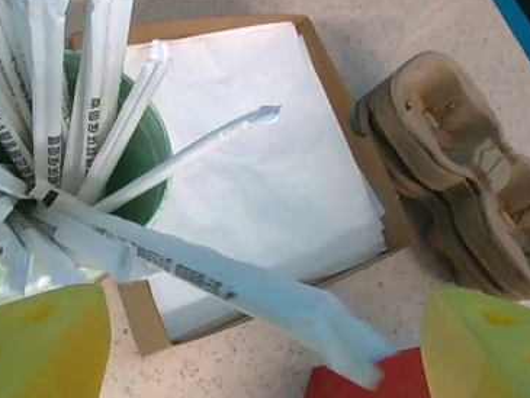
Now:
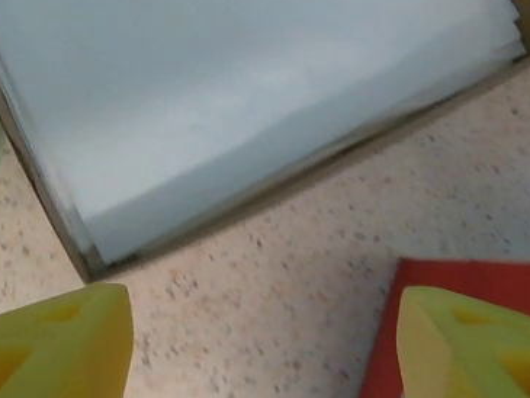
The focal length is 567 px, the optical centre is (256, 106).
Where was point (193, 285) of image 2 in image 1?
[195, 370]
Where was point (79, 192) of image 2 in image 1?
[155, 299]
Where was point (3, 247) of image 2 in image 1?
hidden
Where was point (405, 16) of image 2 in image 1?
[325, 221]
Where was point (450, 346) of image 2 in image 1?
on the gripper
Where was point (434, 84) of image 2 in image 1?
[338, 262]
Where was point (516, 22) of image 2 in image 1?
[382, 231]
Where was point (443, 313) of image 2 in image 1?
on the gripper
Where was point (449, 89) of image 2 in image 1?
[346, 265]
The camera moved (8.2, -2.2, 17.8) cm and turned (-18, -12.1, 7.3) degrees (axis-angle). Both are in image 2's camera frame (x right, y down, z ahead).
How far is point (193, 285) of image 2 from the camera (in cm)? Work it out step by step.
Same point in image 1: (195, 370)
Lens distortion: small
Without the rotation = (195, 370) rotated by (18, 12.1, -7.3) degrees = (336, 174)
Parallax in x = 336 - 193 = 143 px
Pixels from centre = 336 - 256 = 80 px
Depth = (focal length * move right - pixels from centre * move ahead) / parallax = (567 * 8.2 - 80 * 17.8) / 143 = (4649.4 - 1424) / 143 = 3225.4 / 143 = 22.6 cm
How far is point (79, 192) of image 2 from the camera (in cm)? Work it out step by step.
Same point in image 1: (155, 299)
Lens distortion: small
Without the rotation = (155, 299) rotated by (18, 12.1, -7.3) degrees = (291, 116)
Parallax in x = 291 - 79 = 212 px
Pixels from centre = 291 - 256 = 35 px
Depth = (focal length * move right - pixels from centre * move ahead) / parallax = (567 * 8.2 - 35 * 17.8) / 212 = (4649.4 - 623) / 212 = 4026.4 / 212 = 19.0 cm
